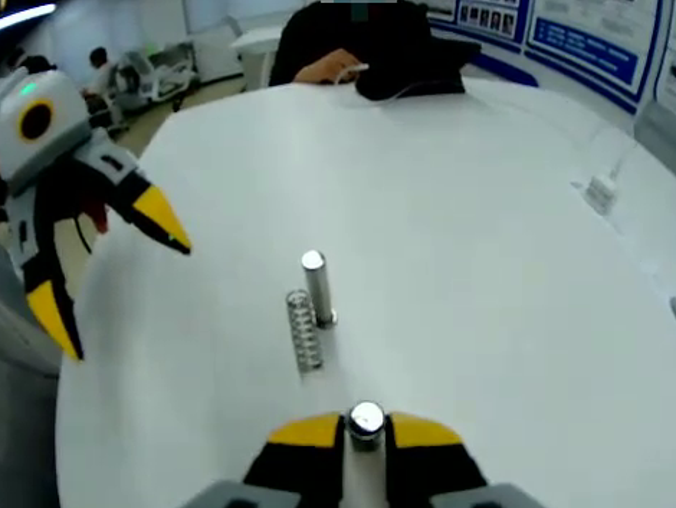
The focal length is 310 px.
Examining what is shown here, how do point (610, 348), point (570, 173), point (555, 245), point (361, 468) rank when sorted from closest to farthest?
point (361, 468) < point (610, 348) < point (555, 245) < point (570, 173)

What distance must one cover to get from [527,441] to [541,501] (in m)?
0.042

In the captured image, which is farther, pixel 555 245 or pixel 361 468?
pixel 555 245

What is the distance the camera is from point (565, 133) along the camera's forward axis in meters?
0.428

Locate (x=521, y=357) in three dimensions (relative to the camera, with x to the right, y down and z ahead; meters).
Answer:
(0.118, 0.067, 0.162)

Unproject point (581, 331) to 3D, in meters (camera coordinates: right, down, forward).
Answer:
(0.181, 0.056, 0.166)

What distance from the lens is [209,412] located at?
0.497ft

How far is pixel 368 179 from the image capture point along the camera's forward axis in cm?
30.1

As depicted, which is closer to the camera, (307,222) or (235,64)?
(307,222)

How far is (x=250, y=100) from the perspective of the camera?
52.7cm

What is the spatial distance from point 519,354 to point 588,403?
0.066m

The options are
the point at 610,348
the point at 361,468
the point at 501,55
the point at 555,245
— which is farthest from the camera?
the point at 501,55

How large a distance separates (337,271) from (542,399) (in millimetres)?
169

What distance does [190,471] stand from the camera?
0.411 ft

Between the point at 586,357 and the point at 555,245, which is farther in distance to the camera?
the point at 555,245

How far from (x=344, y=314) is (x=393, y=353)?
0.041 metres

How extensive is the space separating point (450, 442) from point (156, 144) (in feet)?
1.837

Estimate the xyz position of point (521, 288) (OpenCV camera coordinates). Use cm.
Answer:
(13.9, 2.5, 19.8)

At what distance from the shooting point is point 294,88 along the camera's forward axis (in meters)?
0.555

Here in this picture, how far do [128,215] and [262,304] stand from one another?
10.9 centimetres

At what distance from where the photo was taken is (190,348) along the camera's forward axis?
0.182m

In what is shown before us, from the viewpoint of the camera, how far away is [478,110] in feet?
1.502

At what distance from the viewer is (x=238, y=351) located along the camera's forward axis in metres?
0.179
